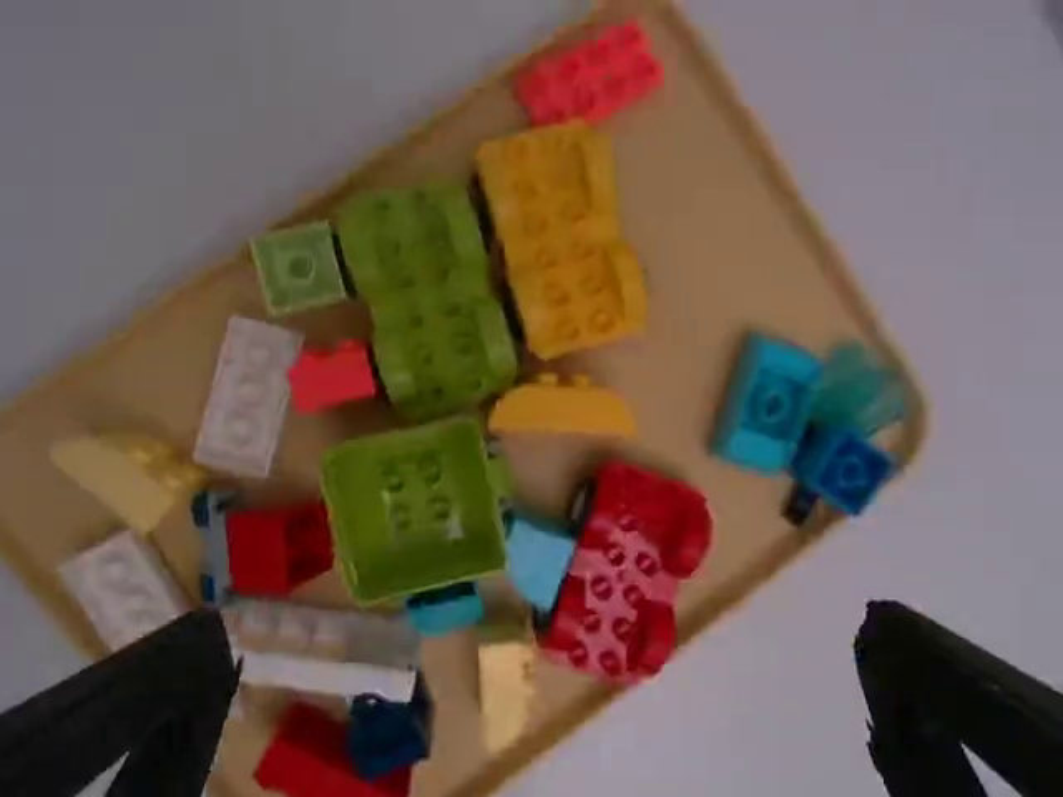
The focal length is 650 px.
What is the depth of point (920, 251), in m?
0.329
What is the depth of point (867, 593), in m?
0.335
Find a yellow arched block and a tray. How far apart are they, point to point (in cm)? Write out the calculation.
Yellow arched block: at (563, 410), depth ≈ 27.4 cm
Tray: at (731, 218), depth ≈ 31.2 cm
Offset across the image ≈ 12.4 cm
Depth offset = 31.2 - 27.4 = 3.8 cm
Distance = √(offset across the image² + depth offset²) = √(12.4² + 3.8²) = 13.0 cm
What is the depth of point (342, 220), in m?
0.267
